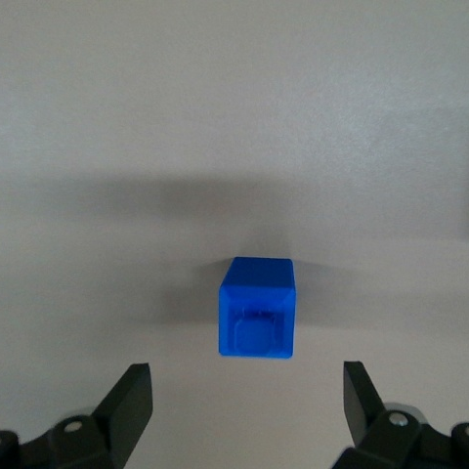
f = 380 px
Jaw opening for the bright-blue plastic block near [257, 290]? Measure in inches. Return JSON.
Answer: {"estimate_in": 1.8}
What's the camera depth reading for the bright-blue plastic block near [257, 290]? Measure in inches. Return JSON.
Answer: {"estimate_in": 9.1}
